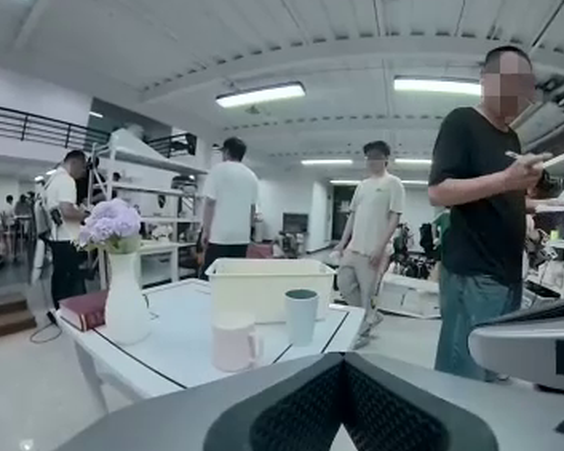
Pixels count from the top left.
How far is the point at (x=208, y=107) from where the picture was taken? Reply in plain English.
The camera's distance to the point at (x=208, y=107) comes out to 13.0 ft.
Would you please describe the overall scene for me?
This is a large, bright indoor workspace with strip lights on the ceiling, where several people are standing around. In the foreground is a white table holding a vase of purple flowers, a dark red book-like object, a pale bin and some drinkware. Shelving and assorted equipment fill the background.
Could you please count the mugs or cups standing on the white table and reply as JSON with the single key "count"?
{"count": 2}
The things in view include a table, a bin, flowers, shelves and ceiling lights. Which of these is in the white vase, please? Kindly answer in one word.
Flowers
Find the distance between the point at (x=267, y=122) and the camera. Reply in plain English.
The camera is separated from the point at (x=267, y=122) by 14.6 ft.
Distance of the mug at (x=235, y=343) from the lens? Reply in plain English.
The mug at (x=235, y=343) is at a depth of 1.4 ft.
